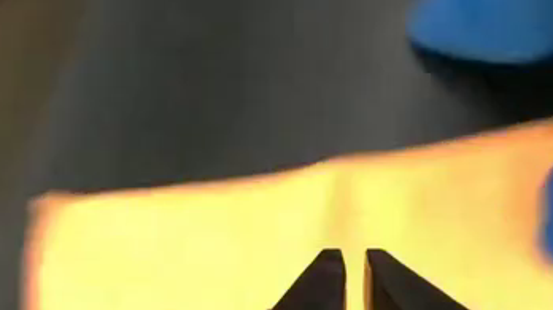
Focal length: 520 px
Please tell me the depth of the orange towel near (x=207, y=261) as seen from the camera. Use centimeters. 23.9
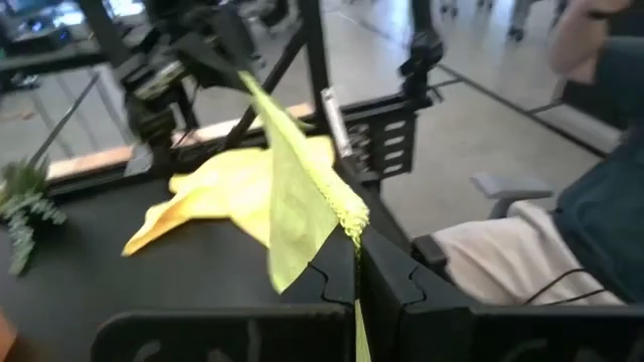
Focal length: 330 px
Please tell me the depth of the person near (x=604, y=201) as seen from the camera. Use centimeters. 60.8
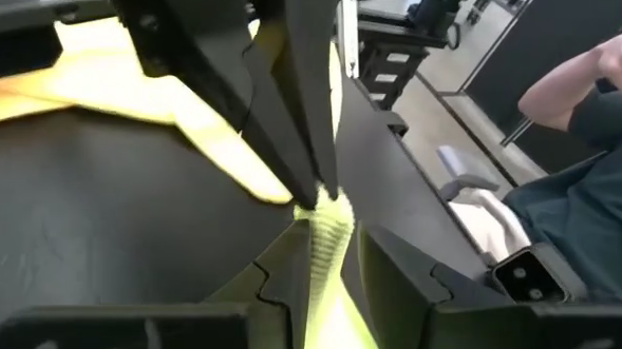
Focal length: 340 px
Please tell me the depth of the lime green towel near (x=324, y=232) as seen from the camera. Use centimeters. 11.7
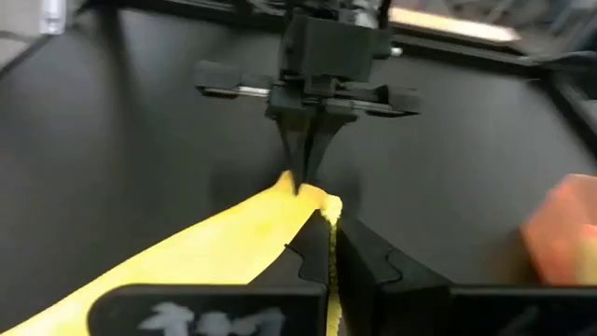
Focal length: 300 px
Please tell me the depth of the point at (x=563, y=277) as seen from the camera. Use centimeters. 24.3
